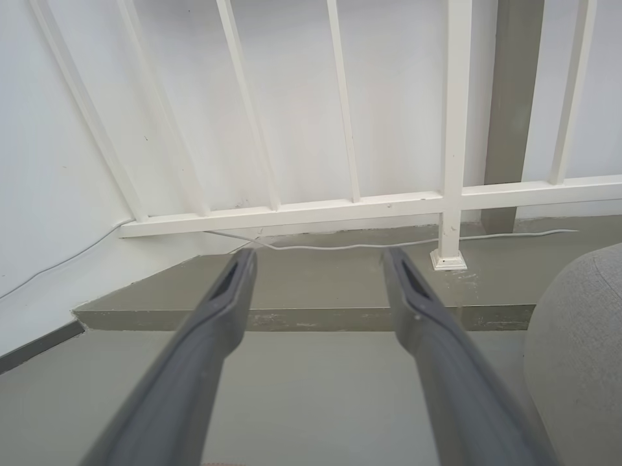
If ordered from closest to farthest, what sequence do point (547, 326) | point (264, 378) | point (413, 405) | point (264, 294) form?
point (547, 326) → point (413, 405) → point (264, 378) → point (264, 294)

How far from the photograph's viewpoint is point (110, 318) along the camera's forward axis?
2.864 ft

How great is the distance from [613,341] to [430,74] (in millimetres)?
700

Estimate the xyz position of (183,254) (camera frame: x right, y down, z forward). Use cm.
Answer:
(-41.0, 7.0, 101.8)

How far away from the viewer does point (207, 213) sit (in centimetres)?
82.2

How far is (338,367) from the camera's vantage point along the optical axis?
0.665m

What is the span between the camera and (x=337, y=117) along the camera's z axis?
2.881 feet

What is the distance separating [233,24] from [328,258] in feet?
1.939

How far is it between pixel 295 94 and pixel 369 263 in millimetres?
500

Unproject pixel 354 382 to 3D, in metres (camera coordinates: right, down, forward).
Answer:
(0.084, 0.295, 0.627)

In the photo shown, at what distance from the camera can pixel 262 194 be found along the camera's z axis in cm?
103.8

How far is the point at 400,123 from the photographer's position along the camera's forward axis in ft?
2.826

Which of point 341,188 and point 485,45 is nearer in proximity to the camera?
point 485,45

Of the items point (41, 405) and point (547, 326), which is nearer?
point (547, 326)

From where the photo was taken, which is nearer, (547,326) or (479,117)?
(547,326)

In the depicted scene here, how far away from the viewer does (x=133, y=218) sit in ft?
2.928

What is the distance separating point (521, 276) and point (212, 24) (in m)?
0.963

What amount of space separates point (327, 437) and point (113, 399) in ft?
1.610

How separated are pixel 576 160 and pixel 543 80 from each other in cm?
20.6

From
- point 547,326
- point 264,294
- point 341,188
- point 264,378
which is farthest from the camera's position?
point 341,188

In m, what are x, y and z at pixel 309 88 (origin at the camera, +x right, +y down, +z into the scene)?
(-0.005, -0.389, 0.851)

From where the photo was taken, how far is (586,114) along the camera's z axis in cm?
69.7

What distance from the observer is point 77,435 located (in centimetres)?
62.5
